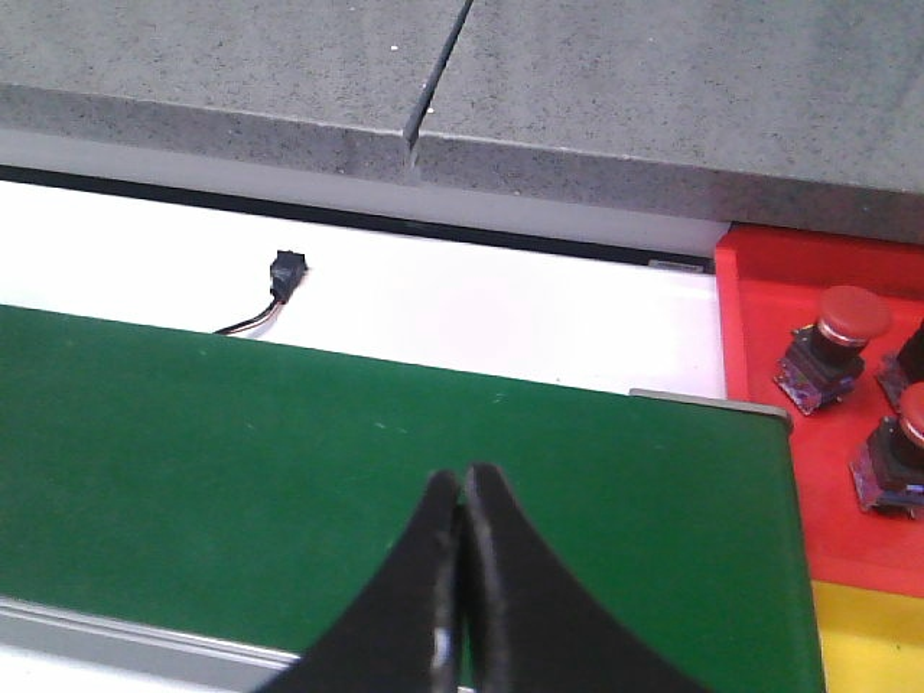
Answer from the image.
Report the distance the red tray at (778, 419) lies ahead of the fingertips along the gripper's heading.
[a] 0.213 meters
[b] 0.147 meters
a
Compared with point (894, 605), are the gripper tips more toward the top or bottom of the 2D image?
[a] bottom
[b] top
b
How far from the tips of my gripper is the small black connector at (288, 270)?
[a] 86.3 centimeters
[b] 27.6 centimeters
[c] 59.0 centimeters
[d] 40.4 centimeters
d
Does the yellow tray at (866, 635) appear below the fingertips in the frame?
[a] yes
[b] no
a
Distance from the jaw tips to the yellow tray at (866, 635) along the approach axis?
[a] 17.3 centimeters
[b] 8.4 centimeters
a
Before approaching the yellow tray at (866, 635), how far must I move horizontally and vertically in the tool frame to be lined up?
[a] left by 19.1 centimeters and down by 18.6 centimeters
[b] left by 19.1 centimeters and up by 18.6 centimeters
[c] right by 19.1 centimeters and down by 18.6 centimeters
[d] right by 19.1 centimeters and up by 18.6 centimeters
c
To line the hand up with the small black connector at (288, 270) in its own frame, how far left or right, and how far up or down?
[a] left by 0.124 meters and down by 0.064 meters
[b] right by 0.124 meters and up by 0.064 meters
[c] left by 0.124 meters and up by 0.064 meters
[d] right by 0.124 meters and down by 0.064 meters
a
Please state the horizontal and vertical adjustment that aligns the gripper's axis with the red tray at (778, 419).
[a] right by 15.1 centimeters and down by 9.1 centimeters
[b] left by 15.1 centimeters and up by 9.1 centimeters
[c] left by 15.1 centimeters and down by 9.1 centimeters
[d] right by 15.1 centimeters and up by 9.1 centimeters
a
